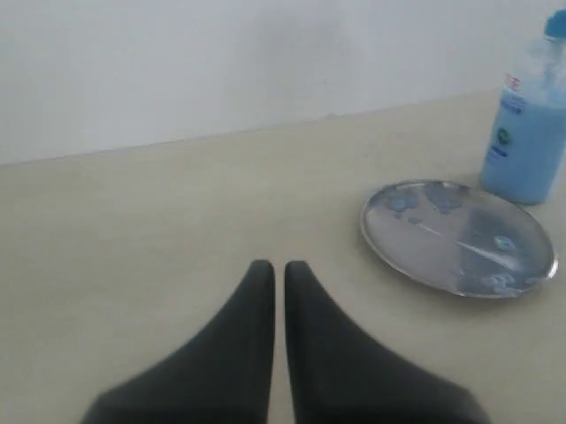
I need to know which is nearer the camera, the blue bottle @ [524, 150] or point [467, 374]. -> Point [467, 374]
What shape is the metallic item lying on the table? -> It is round and fairly flat, with a thin raised rim.
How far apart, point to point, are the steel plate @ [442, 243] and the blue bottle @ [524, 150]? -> 15.4cm
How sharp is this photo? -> The photo is soft and slightly blurry, with little fine detail.
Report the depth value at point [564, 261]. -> 45.0cm
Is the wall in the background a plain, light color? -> Yes, it is plain and light.
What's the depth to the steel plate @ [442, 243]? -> 46.3cm
